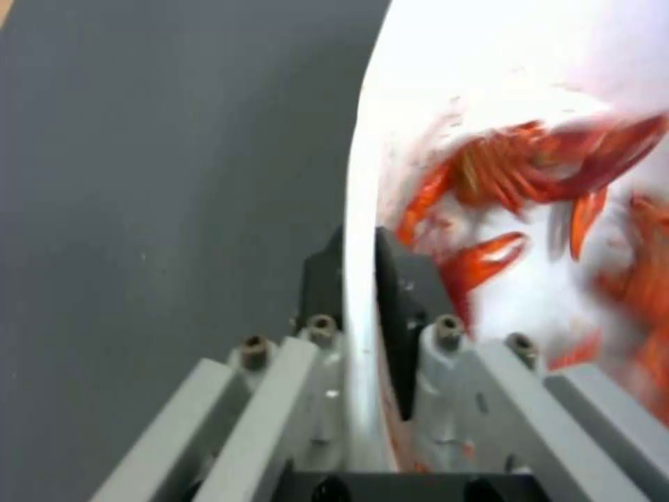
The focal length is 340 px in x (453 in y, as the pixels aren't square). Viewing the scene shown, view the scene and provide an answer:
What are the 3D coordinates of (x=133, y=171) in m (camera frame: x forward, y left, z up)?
(0.177, 0.106, 0.032)

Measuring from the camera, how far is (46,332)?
0.152 metres

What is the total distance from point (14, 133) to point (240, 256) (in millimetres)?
125

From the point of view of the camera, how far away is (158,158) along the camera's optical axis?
0.595 feet

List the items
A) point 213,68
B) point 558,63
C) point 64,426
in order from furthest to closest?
point 213,68 → point 558,63 → point 64,426

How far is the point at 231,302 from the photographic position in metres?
0.169

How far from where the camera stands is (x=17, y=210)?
163 mm

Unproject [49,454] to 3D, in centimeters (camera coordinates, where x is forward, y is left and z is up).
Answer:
(14.0, 12.0, -6.4)

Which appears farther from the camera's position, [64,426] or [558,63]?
[558,63]

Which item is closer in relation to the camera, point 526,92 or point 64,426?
point 64,426

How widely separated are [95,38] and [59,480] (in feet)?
0.574

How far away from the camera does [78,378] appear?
0.489 feet

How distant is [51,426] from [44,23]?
16.7 cm

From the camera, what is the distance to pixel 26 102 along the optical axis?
0.177 m

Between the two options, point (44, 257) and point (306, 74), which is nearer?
point (44, 257)

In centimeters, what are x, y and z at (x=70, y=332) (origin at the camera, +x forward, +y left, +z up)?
(15.3, 12.1, -2.8)

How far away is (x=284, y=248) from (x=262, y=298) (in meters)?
0.023

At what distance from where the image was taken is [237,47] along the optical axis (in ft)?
0.686

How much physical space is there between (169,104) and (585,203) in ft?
0.766

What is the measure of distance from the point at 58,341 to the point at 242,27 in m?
0.164

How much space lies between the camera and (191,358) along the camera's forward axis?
15.9 cm

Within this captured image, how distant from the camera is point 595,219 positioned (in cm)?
18.2

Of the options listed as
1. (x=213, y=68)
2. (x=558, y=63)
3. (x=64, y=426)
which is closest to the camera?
(x=64, y=426)
